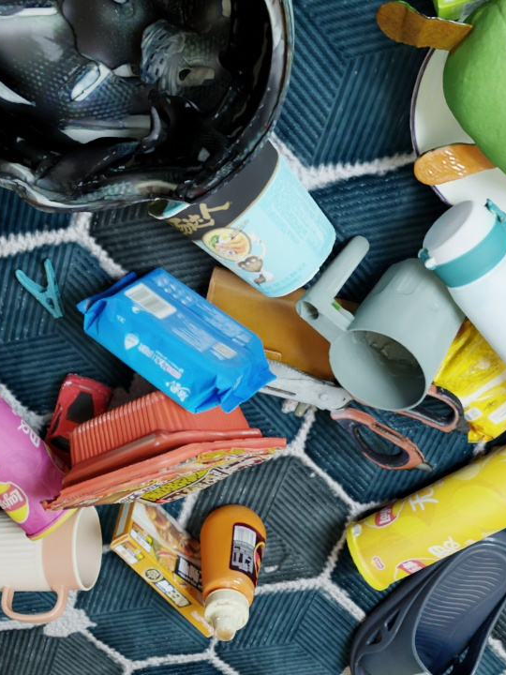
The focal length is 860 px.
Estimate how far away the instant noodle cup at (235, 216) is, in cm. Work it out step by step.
Opposite edges: (149, 206), (335, 239)
True span ≈ 14.7 cm
Span in pixels = √((335 − 149)² + (239 − 206)²) = 189 px
Depth = focal length × true span ÷ span in pixels = 860 × 14.7 ÷ 189 = 66.9 cm
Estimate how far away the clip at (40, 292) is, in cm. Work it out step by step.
Opposite edges: (43, 261), (63, 316)
True span ≈ 5.1 cm
Span in pixels = √((63 − 43)² + (316 − 261)²) = 59 px
Depth = focal length × true span ÷ span in pixels = 860 × 5.1 ÷ 59 = 74.3 cm
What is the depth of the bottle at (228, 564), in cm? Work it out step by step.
Opposite edges: (232, 504), (232, 639)
True span ≈ 12.9 cm
Span in pixels = 639 − 504 = 135 px
Depth = focal length × true span ÷ span in pixels = 860 × 12.9 ÷ 135 = 82.2 cm
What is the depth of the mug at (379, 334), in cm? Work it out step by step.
Opposite edges: (304, 293), (425, 398)
True span ≈ 12.9 cm
Span in pixels = √((425 − 304)² + (398 − 293)²) = 160 px
Depth = focal length × true span ÷ span in pixels = 860 × 12.9 ÷ 160 = 69.3 cm
